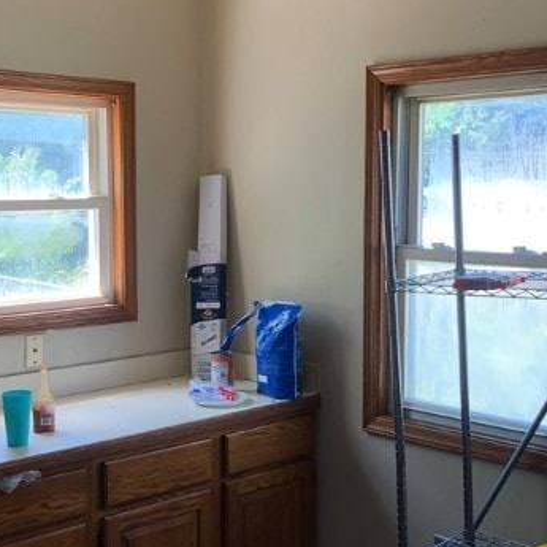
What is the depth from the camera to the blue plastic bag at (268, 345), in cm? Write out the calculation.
Edges: (275, 301), (275, 400)
Real size parallel to the image plane ~ 33.5 cm
Size in pixels = 400 - 301 = 99 px
Focal length ~ 960 px
Depth = focal length * real size / size in pixels = 960 * 33.5 / 99 = 324.8 cm
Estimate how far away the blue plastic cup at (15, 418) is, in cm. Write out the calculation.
Edges: (16, 388), (19, 448)
Real size parallel to the image plane ~ 16.6 cm
Size in pixels = sqrt((19 - 16)**2 + (448 - 388)**2) = 60 px
Depth = focal length * real size / size in pixels = 960 * 16.6 / 60 = 265.6 cm
